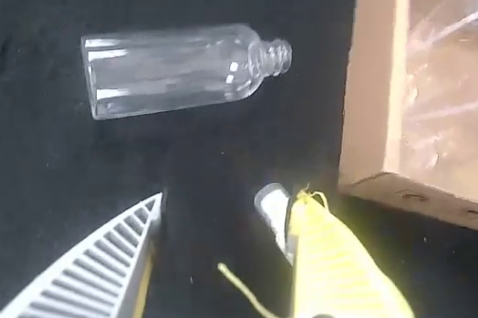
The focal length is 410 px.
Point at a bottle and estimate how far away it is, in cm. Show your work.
Location: (141, 73)
Endpoints: (86, 78), (290, 60)
Apparent size = √((290 - 86)² + (78 - 60)²) = 205 px
True size ≈ 11.2 cm
Distance = focal length × true size / apparent size = 410 × 11.2 / 205 = 22.4 cm
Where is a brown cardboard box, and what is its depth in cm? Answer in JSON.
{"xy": [377, 161], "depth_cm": 20.9}
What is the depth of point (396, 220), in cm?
24.8
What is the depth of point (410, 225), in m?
0.248
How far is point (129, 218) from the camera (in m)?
0.115
